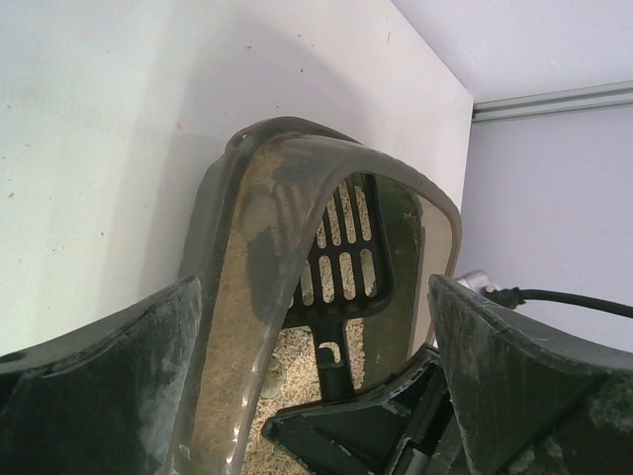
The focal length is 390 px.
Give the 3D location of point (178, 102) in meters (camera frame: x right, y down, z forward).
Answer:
(-0.094, -0.091, 0.255)

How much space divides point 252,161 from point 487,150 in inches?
24.23

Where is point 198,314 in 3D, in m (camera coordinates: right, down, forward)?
(-0.046, 0.029, 0.147)

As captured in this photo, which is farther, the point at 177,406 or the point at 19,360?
the point at 177,406

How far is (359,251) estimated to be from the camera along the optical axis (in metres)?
0.273

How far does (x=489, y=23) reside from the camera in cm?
46.6

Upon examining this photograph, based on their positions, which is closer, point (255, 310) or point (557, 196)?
point (255, 310)

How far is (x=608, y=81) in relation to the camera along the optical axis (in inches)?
22.46

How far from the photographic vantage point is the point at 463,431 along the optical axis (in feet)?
0.379

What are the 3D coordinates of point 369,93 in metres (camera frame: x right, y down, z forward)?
(0.055, -0.159, 0.422)

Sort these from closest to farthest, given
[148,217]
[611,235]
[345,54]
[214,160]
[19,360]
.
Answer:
[19,360], [148,217], [214,160], [345,54], [611,235]

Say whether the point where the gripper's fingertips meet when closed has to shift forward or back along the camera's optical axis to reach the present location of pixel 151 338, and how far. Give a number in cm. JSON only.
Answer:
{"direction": "back", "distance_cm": 4.4}

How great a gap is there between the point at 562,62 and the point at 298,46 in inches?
16.45

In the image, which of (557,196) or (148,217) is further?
(557,196)

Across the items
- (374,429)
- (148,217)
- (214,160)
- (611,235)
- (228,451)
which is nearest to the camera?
(228,451)

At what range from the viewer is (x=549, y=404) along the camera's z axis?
2.85 inches

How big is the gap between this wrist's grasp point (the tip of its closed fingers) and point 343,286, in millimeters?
123

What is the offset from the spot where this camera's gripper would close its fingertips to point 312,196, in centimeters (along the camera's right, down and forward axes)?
(-0.2, -4.1, 5.5)

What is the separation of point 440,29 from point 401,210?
266 mm

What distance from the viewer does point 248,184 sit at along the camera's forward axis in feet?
0.720

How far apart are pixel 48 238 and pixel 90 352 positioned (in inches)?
6.31

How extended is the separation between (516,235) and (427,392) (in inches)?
21.35

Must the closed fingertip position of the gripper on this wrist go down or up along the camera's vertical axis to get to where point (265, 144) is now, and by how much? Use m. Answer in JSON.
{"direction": "up", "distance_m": 0.074}

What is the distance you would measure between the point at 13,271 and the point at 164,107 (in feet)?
0.421

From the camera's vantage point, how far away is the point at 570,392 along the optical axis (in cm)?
6.6

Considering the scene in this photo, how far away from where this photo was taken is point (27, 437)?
0.062 m

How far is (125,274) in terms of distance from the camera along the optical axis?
0.237m
